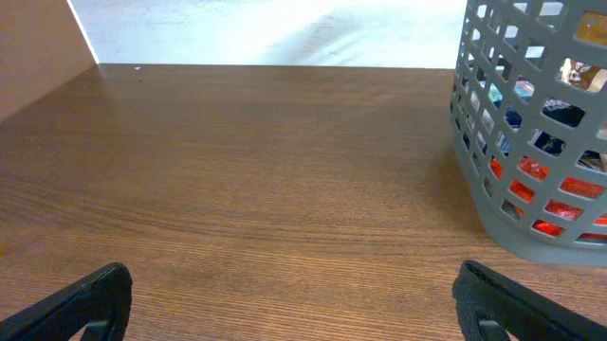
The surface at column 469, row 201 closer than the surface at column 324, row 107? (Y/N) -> Y
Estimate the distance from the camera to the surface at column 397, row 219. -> 30.6cm
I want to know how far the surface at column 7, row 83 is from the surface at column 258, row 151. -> 44.6cm
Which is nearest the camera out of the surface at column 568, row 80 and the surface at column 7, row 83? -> the surface at column 568, row 80
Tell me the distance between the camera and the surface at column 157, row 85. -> 56.5cm
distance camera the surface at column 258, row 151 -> 40.0cm
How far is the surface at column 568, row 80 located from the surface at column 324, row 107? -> 33.0cm
